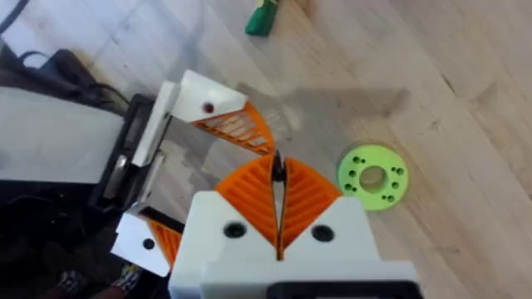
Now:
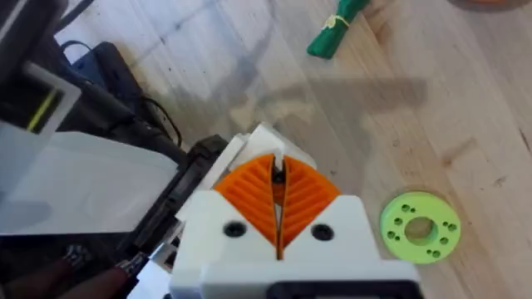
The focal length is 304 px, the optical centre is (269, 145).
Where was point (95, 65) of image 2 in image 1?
[55, 71]
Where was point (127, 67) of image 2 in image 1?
[85, 68]
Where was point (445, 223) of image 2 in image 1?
[393, 169]
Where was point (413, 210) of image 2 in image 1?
[363, 161]
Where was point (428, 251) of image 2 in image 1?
[383, 197]
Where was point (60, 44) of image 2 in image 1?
[18, 55]
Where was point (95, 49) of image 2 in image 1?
[53, 57]
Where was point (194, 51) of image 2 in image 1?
[144, 45]
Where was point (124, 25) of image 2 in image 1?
[76, 31]
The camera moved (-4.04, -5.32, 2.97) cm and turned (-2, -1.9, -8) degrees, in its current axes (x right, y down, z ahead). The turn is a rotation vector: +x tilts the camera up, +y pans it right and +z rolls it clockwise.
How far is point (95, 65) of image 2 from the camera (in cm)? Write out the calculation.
In image 1: (55, 71)
Lens distortion: small
Without the rotation = (55, 71) rotated by (2, 1.9, 8) degrees = (80, 33)
Shift in y = 33 - 65 = -32 px
Pixels from centre = 33 - 145 = -112 px
Depth = (focal length * move down - pixels from centre * move ahead) / shift = (304 * (-5.32) - (-112) * 2.97) / (-32) = (-1617.28 - (-332.64)) / (-32) = -1284.64 / (-32) = 40.1 cm
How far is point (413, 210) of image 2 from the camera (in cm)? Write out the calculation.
In image 1: (363, 161)
Lens distortion: small
Without the rotation = (363, 161) rotated by (2, 1.9, 8) degrees = (371, 164)
Shift in y = 164 - 210 = -46 px
Pixels from centre = 164 - 145 = 19 px
Depth = (focal length * move down - pixels from centre * move ahead) / shift = (304 * (-5.32) - 19 * 2.97) / (-46) = (-1617.28 - 56.43) / (-46) = -1673.71 / (-46) = 36.4 cm
